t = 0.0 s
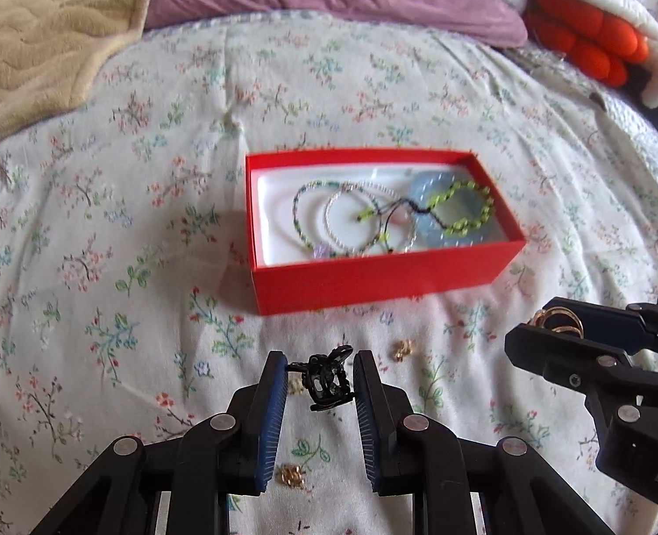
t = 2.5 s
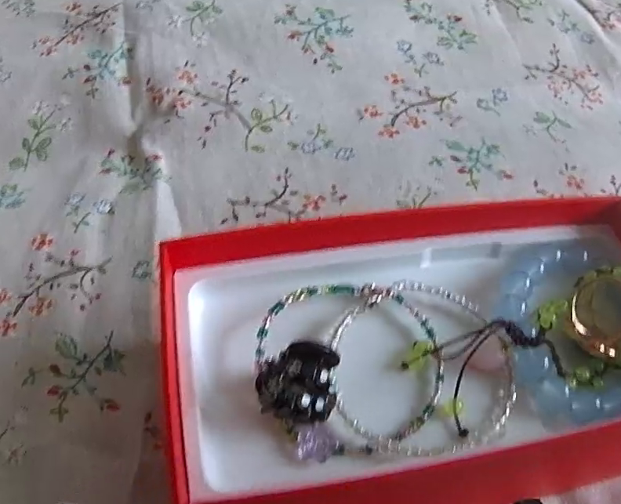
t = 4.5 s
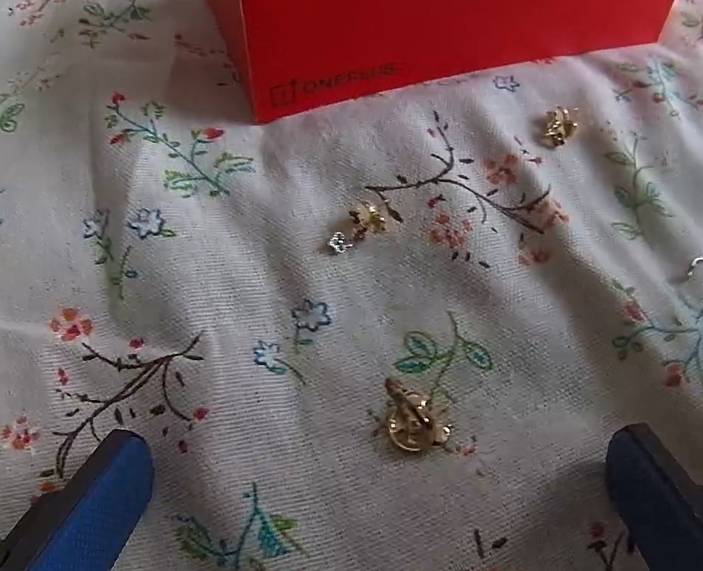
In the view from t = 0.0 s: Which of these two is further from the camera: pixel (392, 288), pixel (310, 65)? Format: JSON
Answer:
{"value": "pixel (310, 65)"}
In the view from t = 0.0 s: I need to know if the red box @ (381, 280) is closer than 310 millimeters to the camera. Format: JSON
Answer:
{"value": true}
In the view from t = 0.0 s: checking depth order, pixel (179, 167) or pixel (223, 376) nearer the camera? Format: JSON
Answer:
{"value": "pixel (223, 376)"}
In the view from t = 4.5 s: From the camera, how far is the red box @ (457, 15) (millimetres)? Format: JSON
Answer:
{"value_mm": 152}
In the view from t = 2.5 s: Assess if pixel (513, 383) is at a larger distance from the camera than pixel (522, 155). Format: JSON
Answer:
{"value": false}
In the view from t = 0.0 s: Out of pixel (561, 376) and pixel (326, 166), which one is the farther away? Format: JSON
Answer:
{"value": "pixel (326, 166)"}
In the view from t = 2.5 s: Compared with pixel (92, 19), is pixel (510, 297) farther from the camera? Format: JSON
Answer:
{"value": false}
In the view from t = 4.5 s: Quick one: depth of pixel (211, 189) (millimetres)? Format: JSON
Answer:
{"value_mm": 143}
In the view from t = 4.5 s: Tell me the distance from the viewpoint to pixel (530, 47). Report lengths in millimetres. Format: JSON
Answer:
{"value_mm": 174}
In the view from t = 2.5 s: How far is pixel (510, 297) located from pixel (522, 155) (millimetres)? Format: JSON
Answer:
{"value_mm": 131}
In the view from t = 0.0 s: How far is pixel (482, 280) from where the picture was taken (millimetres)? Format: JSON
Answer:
{"value_mm": 223}
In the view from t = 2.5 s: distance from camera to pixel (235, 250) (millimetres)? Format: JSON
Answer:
{"value_mm": 194}
